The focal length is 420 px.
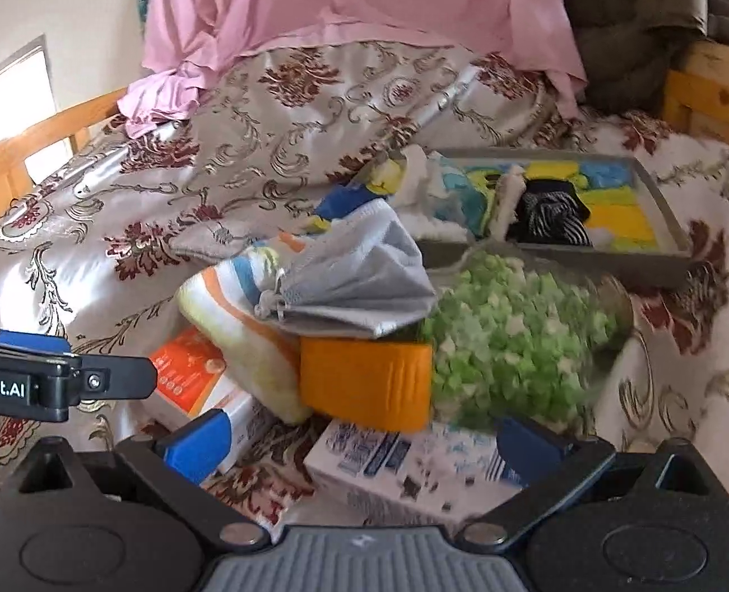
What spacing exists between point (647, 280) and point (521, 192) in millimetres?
129

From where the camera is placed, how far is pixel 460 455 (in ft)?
0.646

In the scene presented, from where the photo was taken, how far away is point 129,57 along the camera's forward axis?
3.501 ft

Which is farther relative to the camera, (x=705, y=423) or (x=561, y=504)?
(x=705, y=423)

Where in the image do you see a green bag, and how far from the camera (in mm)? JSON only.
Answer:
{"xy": [516, 339], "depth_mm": 231}

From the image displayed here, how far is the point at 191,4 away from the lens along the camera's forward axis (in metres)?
0.910

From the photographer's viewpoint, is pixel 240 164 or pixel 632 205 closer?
pixel 632 205

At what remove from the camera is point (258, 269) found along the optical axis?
0.872 feet

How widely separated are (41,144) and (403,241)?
0.736 meters

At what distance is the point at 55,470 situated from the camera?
66 millimetres

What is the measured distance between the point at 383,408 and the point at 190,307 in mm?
135

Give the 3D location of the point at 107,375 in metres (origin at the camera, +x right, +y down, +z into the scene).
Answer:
(-0.111, 0.033, 0.152)

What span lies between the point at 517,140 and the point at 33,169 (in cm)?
86.0

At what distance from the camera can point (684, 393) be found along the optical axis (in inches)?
8.59

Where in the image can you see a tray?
(662, 193)

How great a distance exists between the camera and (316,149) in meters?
0.592

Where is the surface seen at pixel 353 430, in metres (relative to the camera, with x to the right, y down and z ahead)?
(-0.006, 0.074, 0.222)

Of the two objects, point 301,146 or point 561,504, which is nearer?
point 561,504

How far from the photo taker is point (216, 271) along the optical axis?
0.843ft
